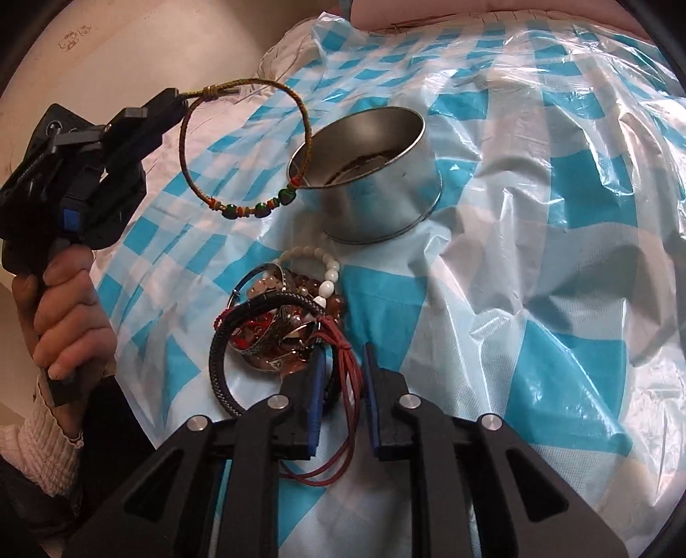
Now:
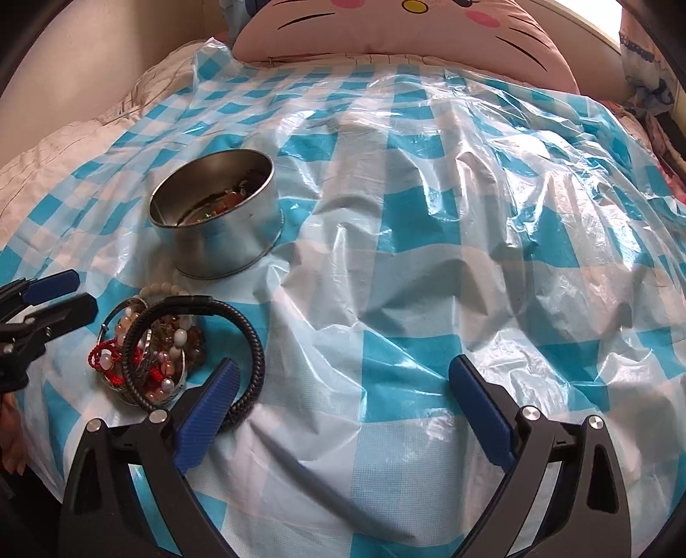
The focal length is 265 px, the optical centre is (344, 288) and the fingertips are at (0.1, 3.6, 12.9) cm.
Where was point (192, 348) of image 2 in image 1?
[331, 318]
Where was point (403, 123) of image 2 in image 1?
[553, 80]
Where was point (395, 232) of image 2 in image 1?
[568, 203]
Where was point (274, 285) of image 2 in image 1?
[432, 256]
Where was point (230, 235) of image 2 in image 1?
[382, 195]
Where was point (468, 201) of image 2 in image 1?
[639, 173]
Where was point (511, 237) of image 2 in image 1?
[682, 226]
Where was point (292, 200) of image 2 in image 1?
[450, 161]
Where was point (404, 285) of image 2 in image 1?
[577, 270]
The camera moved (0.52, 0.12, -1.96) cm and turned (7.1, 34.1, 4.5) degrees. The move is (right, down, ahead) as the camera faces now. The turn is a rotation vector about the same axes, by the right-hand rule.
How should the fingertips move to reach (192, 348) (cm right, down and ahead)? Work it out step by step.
Same point in image 1: (331, 318)
Lens distortion: too large to triangulate
Estimated depth ~ 12.7 cm
Right of the camera ~ -8.4 cm
Down from the camera ~ 3.4 cm
Offset = (right, down, depth) - fingertips = (-8.4, 3.4, 12.7) - (0.1, 3.6, 12.9) = (-8.5, -0.2, -0.2) cm
Between the fingers? no
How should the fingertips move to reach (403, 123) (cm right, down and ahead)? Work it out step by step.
Same point in image 1: (553, 80)
Lens distortion: too large to triangulate
Estimated depth ~ 25.5 cm
Right of the camera ~ 6.7 cm
Down from the camera ~ -18.8 cm
Offset = (right, down, depth) - fingertips = (6.7, -18.8, 25.5) - (0.1, 3.6, 12.9) = (6.6, -22.4, 12.6) cm
Between the fingers? no
